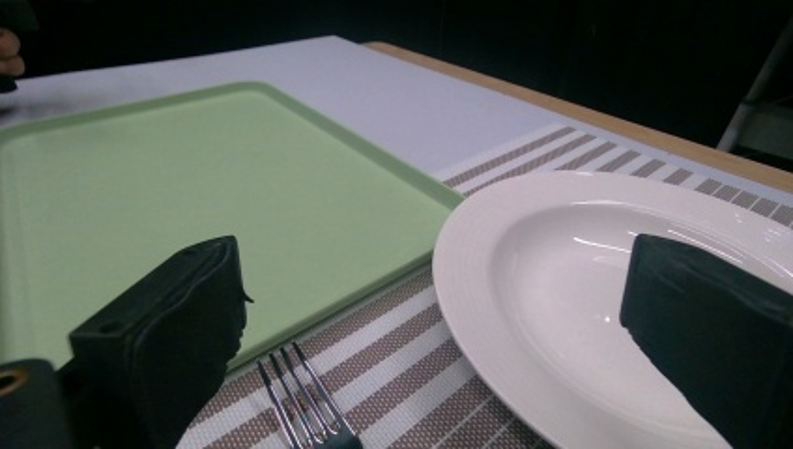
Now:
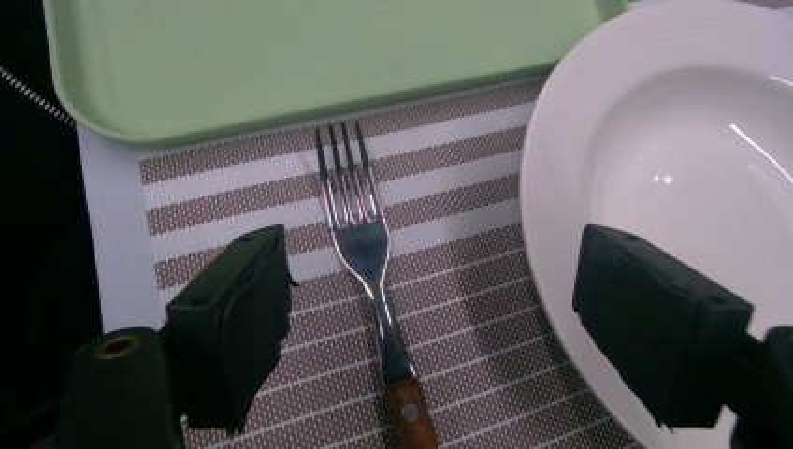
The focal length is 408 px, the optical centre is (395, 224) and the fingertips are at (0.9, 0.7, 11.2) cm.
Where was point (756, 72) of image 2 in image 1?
[563, 202]
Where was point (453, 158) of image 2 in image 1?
[392, 346]
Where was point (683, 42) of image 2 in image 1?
[510, 202]
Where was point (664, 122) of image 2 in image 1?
[533, 252]
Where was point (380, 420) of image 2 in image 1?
out of view
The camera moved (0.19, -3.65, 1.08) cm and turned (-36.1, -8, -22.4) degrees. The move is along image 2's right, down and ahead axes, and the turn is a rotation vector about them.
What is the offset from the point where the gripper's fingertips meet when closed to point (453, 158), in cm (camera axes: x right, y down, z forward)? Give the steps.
In image 1: (392, 346)
Lens distortion: small
With the camera's turn undone = (392, 346) rotated by (36.1, 8, 22.4) degrees = (455, 87)
Shift in y = 87 - 158 = -71 px
Pixels from centre = 87 - 224 = -137 px
Depth = (focal length · move down - pixels from centre · move ahead) / shift = (408 · (-3.65) - (-137) · 1.08) / (-71) = (-1489.2 - (-147.96)) / (-71) = -1341.24 / (-71) = 18.9 cm
Right of the camera = (x - centre x) · depth / focal length = (453 - 395) · 18.9 / 408 = 2.7 cm
Down from the camera = (y - centre y) · depth / focal length = (158 - 224) · 18.9 / 408 = -3.1 cm
From the fingertips = (right, down, depth) - fingertips = (2.7, -3.1, 18.9) - (0.9, 0.7, 11.2) = (1.8, -3.8, 7.7) cm
Would the fingertips close on that exact spot? no
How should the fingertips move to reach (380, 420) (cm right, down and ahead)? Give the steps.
In image 1: out of view, so can't triangulate
Depth by eye ≈ 15.7 cm
Right of the camera = (x - centre x) · depth / focal length = (380 - 395) · 15.7 / 408 = -0.6 cm
Down from the camera = (y - centre y) · depth / focal length = (420 - 224) · 15.7 / 408 = 7.5 cm
From the fingertips = (right, down, depth) - fingertips = (-0.6, 7.5, 15.7) - (0.9, 0.7, 11.2) = (-1.5, 6.8, 4.5) cm
Would the fingertips close on that exact spot? no
